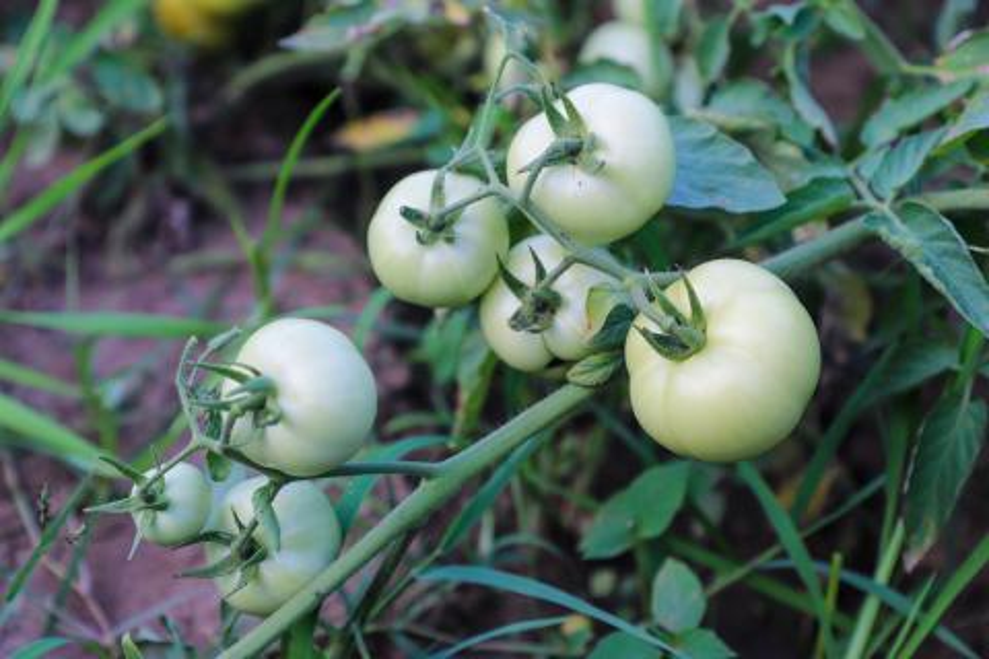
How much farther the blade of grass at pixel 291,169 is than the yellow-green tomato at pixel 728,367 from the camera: 0.223 meters.
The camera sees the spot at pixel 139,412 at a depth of 0.811 meters.
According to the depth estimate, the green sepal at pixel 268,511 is 0.523 meters from the camera.
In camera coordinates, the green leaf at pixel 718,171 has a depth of 0.606 meters.
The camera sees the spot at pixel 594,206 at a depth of 0.546 meters.
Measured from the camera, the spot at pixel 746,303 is 0.527 meters away.
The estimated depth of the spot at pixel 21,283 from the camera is 0.899 meters.
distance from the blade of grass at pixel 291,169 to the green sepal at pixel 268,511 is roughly 0.254 meters
